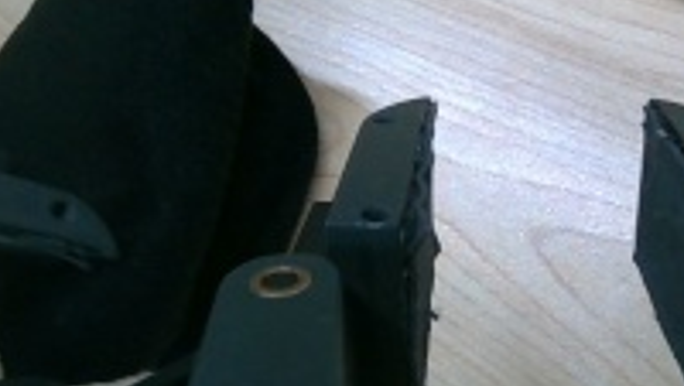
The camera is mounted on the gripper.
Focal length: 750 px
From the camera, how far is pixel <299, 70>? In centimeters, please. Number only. 19.3
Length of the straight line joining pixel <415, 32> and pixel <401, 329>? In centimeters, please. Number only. 11.9
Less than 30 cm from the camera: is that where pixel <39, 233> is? yes
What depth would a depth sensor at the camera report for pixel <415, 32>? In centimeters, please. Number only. 18.2
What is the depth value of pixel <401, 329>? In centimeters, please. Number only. 7.6
